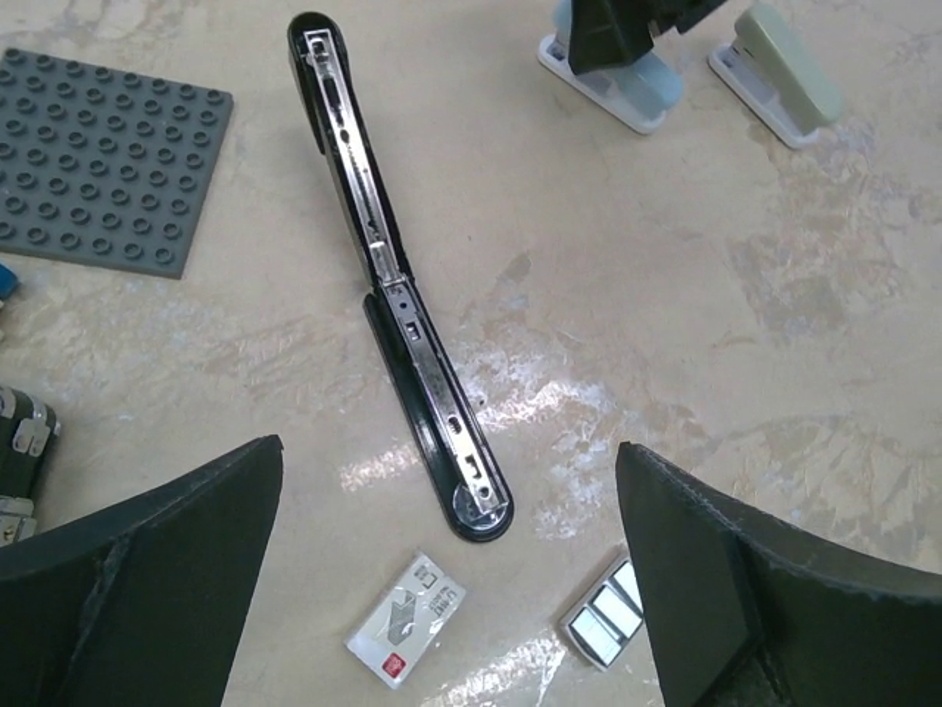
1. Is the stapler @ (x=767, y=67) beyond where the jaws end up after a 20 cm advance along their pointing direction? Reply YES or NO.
YES
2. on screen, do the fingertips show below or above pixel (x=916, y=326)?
below
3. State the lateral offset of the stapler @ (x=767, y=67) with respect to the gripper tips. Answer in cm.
22.3 cm right
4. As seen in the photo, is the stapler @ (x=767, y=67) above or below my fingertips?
above
